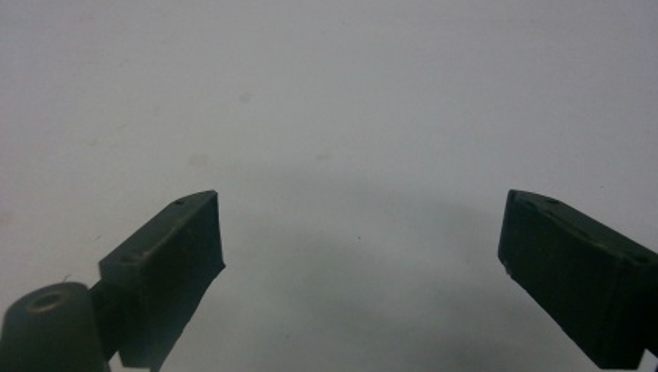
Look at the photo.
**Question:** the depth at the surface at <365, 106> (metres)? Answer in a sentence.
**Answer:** The camera is 0.167 metres from the surface at <365, 106>.

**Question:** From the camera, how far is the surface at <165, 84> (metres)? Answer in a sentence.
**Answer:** The camera is 0.191 metres from the surface at <165, 84>.

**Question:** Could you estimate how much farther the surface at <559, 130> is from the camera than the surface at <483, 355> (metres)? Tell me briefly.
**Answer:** 0.045 metres, approximately.

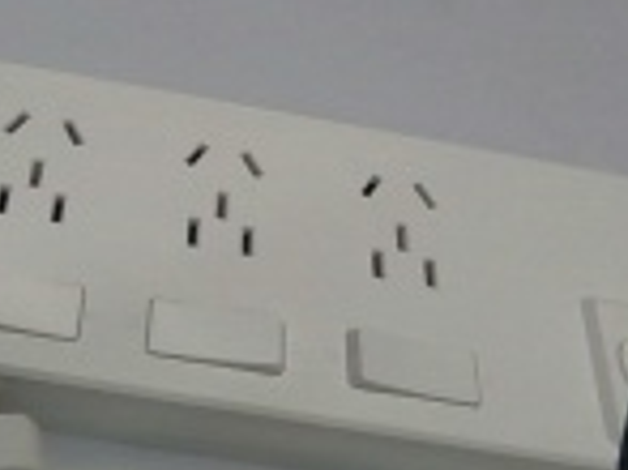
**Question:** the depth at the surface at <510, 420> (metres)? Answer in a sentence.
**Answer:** The camera is 0.209 metres from the surface at <510, 420>.

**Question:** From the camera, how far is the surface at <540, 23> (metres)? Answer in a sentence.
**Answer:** The camera is 0.337 metres from the surface at <540, 23>.

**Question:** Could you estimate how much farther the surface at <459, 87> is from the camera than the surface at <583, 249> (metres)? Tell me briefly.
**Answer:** 0.060 metres, approximately.

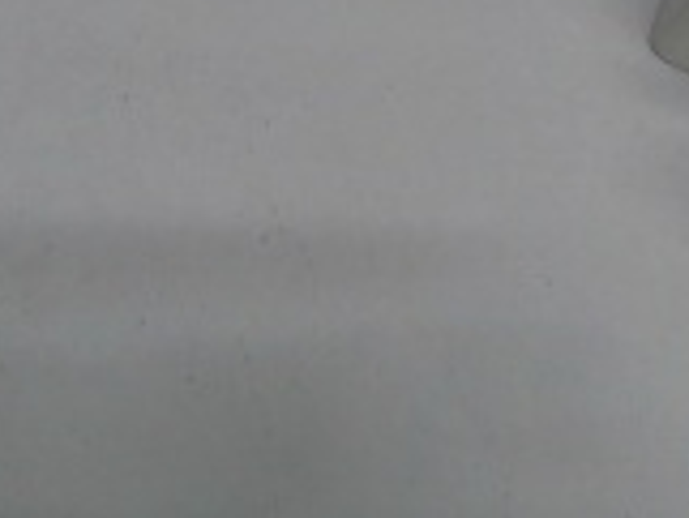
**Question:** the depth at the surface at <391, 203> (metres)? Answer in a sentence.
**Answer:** The camera is 0.157 metres from the surface at <391, 203>.

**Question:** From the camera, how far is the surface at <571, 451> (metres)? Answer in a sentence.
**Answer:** The camera is 0.144 metres from the surface at <571, 451>.

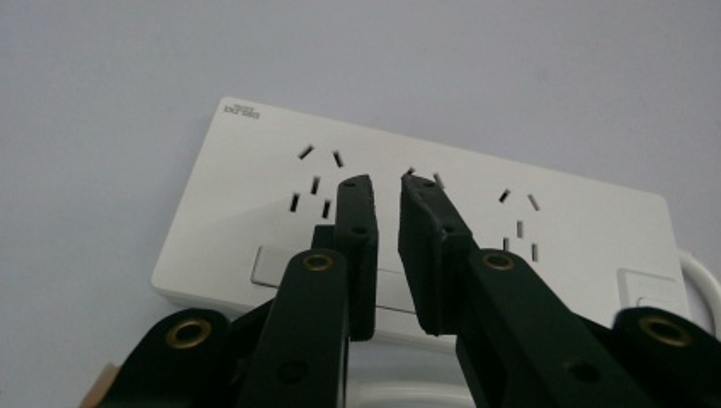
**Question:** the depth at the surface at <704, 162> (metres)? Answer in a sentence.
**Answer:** The camera is 0.219 metres from the surface at <704, 162>.

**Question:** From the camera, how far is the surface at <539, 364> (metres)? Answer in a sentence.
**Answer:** The camera is 0.051 metres from the surface at <539, 364>.

